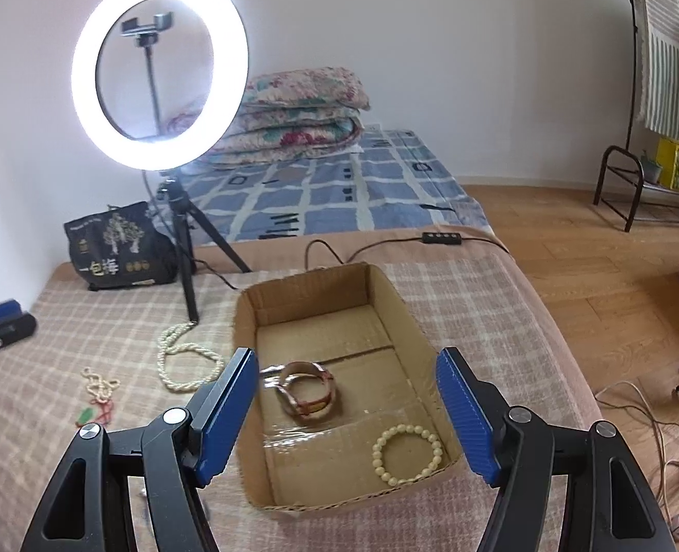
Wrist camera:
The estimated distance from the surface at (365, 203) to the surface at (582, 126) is 160 cm.
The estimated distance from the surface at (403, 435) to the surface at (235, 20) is 43 cm.
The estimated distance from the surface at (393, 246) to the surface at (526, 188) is 146 cm.
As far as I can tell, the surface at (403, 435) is 25 cm from the camera.
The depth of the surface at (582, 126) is 127 cm.
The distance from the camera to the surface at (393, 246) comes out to 52 cm.
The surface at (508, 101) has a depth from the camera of 128 cm.
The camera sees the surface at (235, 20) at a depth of 23 cm.
